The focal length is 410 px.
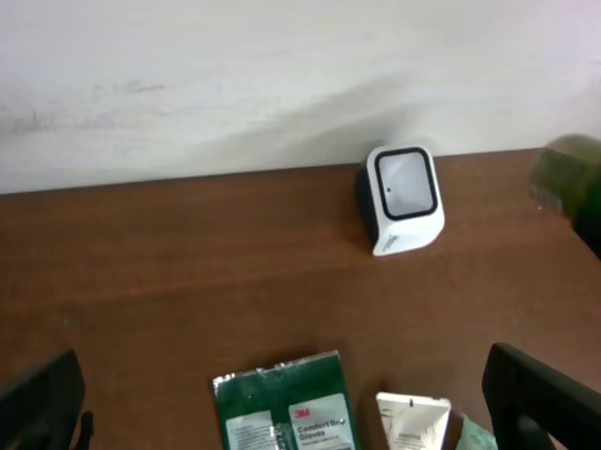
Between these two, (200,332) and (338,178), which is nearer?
(200,332)

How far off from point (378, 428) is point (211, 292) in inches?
9.75

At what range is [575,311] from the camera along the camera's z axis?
559mm

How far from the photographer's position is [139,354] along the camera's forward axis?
17.80 inches

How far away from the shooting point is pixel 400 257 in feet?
1.810

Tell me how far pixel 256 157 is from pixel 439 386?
1.195 feet

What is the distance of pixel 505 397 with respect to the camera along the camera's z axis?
88 mm

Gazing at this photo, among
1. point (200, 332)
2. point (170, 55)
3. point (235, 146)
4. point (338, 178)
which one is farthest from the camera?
point (338, 178)

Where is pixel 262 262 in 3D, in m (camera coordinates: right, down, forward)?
(-0.049, 0.048, 0.519)

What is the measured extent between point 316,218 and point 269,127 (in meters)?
0.144

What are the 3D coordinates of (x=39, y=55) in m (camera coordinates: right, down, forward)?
(-0.218, -0.141, 0.329)

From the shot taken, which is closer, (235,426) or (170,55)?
(170,55)

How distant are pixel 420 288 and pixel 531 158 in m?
0.308

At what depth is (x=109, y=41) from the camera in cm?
33.0

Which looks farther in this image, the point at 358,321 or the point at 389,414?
the point at 358,321

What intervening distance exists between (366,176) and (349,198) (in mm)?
77

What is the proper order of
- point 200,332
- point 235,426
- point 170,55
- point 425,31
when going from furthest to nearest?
point 200,332 > point 235,426 > point 425,31 > point 170,55

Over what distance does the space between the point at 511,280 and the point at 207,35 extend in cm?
48.9

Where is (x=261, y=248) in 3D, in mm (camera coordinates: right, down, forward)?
(-51, 31, 526)

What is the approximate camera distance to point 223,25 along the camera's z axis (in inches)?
13.30

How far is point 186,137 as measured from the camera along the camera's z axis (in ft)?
1.537

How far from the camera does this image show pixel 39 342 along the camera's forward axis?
17.32 inches

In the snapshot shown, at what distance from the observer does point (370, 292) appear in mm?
525
